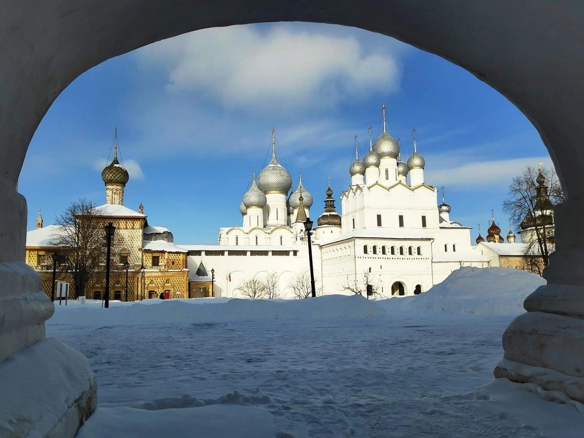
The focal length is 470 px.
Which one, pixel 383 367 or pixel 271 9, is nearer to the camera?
pixel 271 9

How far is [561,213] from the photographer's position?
381 centimetres

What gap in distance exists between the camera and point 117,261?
145ft

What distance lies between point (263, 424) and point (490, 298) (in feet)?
47.5

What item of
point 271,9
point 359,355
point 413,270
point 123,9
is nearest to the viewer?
point 123,9

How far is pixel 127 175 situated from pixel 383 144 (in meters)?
29.3

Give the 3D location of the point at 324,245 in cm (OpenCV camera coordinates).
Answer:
(392, 321, 5741)

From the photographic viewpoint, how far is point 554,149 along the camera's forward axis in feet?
12.3

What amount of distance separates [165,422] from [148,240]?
49.5 metres

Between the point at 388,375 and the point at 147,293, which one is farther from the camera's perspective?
the point at 147,293

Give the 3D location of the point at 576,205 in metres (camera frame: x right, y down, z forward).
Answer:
(2.18, -0.10, 3.62)

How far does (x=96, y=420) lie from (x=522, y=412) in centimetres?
272

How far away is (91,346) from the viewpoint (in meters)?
7.11

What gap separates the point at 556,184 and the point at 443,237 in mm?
29545

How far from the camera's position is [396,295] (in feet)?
170

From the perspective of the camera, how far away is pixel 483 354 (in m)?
5.79

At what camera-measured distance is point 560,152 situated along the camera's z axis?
12.1ft

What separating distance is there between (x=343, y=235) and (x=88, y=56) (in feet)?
172

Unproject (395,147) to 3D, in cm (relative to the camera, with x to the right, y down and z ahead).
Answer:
(1224, -844, 5616)

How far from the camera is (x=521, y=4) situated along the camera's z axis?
2.97 metres

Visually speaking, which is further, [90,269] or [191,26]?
[90,269]

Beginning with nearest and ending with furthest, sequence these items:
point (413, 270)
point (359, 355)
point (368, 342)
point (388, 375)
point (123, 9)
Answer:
point (123, 9), point (388, 375), point (359, 355), point (368, 342), point (413, 270)

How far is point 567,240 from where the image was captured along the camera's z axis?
3.73 metres
